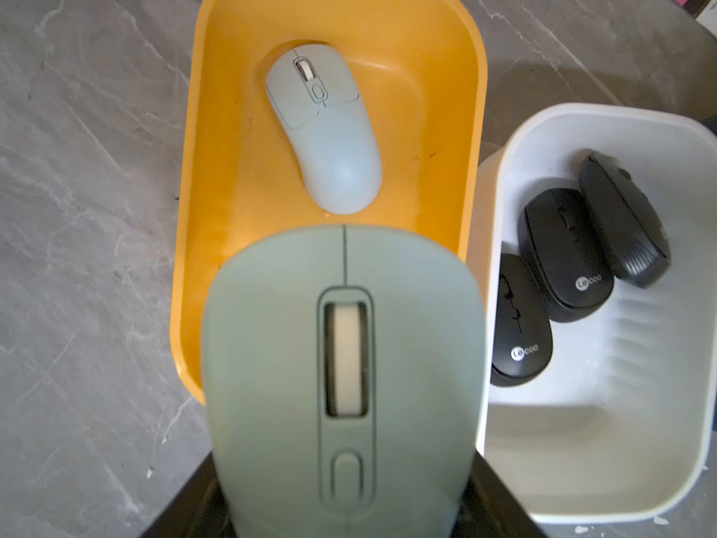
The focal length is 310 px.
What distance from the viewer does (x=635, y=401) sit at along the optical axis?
0.26 m

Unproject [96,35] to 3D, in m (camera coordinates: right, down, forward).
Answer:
(-0.184, -0.153, 0.201)

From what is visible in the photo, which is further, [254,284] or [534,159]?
[534,159]

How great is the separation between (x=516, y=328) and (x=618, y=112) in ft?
0.46

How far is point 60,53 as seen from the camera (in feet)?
0.65

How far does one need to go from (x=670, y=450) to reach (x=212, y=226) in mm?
340

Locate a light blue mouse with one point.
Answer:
(341, 377)

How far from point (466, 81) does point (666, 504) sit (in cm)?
28.6

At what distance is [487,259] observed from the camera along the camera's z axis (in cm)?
19.3

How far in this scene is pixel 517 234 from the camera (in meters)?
0.26

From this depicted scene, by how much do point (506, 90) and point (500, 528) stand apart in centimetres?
27.8

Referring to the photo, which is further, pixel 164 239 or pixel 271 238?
pixel 164 239

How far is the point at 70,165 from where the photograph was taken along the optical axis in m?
0.20

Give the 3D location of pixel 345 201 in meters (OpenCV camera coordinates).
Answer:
(-0.010, -0.046, 0.223)

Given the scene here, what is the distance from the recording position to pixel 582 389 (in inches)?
10.99

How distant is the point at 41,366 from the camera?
21.0cm

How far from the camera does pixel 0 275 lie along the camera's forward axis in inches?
7.94
